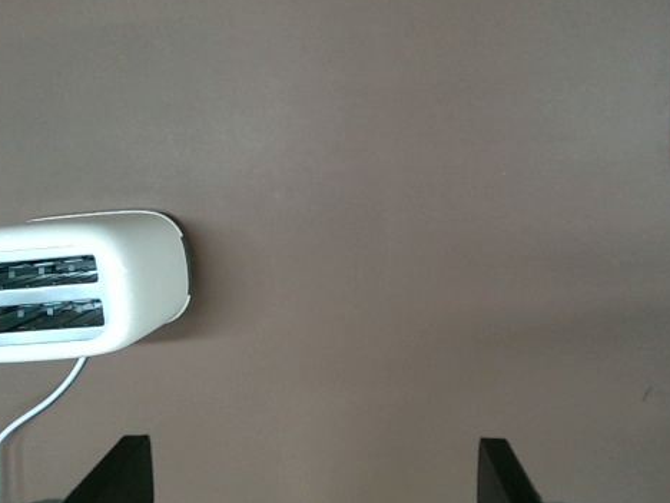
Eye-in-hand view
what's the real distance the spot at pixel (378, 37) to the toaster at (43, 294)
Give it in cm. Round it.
44 centimetres
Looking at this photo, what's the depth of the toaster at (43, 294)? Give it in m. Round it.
0.53 metres
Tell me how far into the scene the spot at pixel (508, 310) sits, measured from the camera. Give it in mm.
646 millimetres
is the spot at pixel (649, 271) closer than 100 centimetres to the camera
yes
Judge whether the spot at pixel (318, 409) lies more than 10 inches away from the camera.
yes
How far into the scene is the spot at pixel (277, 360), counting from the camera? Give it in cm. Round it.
67 centimetres
